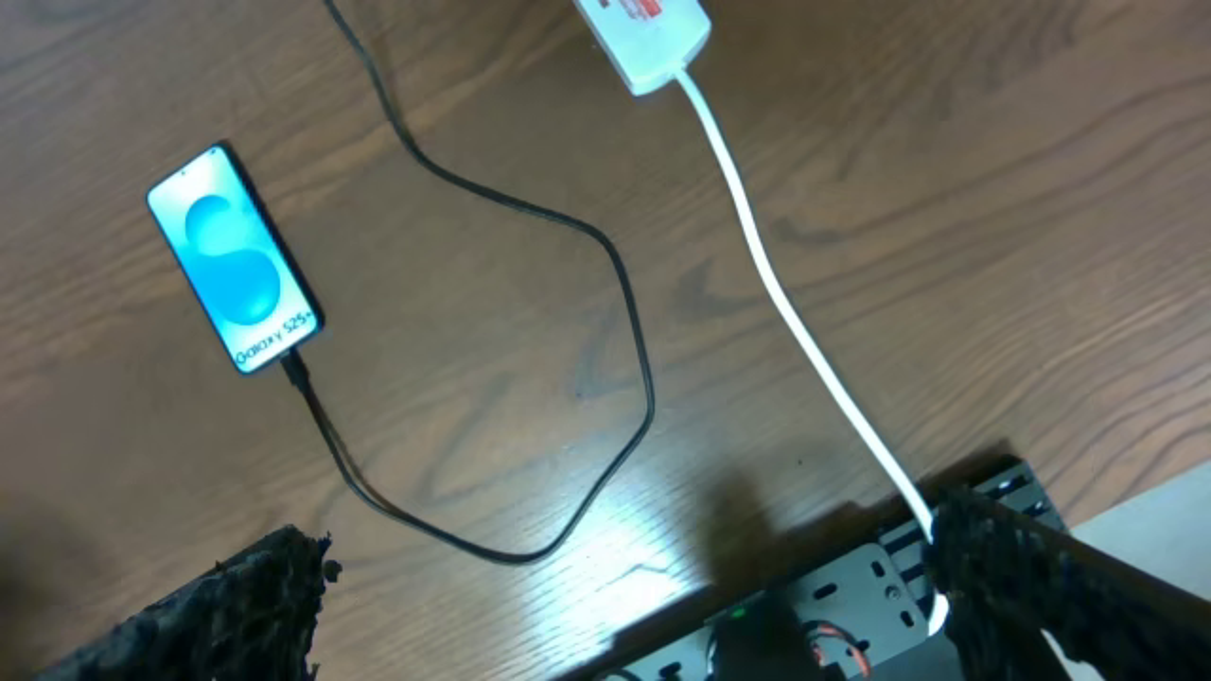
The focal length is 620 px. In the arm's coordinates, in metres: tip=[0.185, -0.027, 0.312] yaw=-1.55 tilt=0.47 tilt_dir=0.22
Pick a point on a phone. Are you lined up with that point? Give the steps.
Phone: at (241, 273)
Going straight down, the gripper lands at: (650, 405)
Offset right in the image: about -0.293 m
Offset up in the image: about 0.092 m
Image right, in the arm's axes = (cos(yaw), sin(yaw)) = (cos(-1.55), sin(-1.55)) = (0.021, -1.000)
Image up, in the arm's axes = (-sin(yaw), cos(yaw)) = (1.000, 0.021)
Move = offset right * image right + offset up * image up = -0.293 * (0.021, -1.000) + 0.092 * (1.000, 0.021) = (0.086, 0.295) m
New position = tip + move = (0.185, -0.027) + (0.086, 0.295) = (0.271, 0.268) m
Length of the move = sqrt(0.086^2 + 0.295^2) = 0.307 m
Lined up (within 0.02 m)? 0.307 >= 0.02, so no
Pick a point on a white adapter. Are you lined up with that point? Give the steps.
White adapter: at (649, 31)
Going straight down, the gripper lands at: (650, 405)
Offset right in the image: about 0.000 m
Offset up in the image: about 0.241 m
Image right, in the arm's axes = (cos(yaw), sin(yaw)) = (cos(-1.55), sin(-1.55)) = (0.021, -1.000)
Image up, in the arm's axes = (-sin(yaw), cos(yaw)) = (1.000, 0.021)
Move = offset right * image right + offset up * image up = 0.000 * (0.021, -1.000) + 0.241 * (1.000, 0.021) = (0.241, 0.005) m
New position = tip + move = (0.185, -0.027) + (0.241, 0.005) = (0.426, -0.022) m
Length of the move = sqrt(0.241^2 + 0.005^2) = 0.241 m
Lined up (within 0.02 m)? 0.241 >= 0.02, so no
